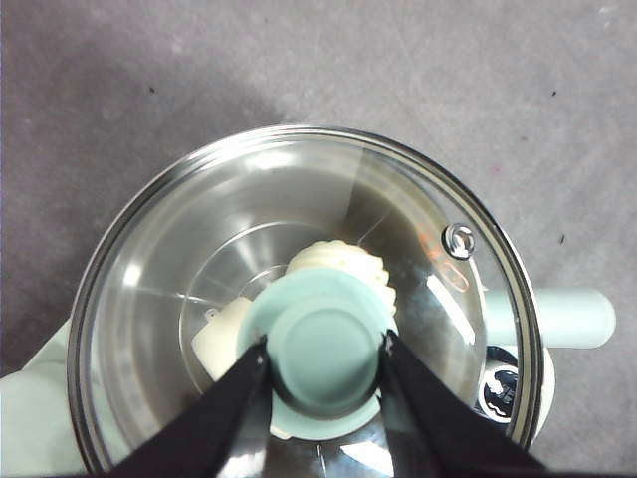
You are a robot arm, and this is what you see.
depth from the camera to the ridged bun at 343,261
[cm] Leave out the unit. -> 18.2
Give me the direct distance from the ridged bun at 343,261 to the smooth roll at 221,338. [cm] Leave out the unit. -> 6.1
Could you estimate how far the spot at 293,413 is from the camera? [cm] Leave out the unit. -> 11.4
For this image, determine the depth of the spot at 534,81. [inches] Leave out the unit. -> 15.0
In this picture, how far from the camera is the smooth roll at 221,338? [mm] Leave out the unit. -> 191
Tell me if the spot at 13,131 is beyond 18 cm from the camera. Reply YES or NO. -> YES
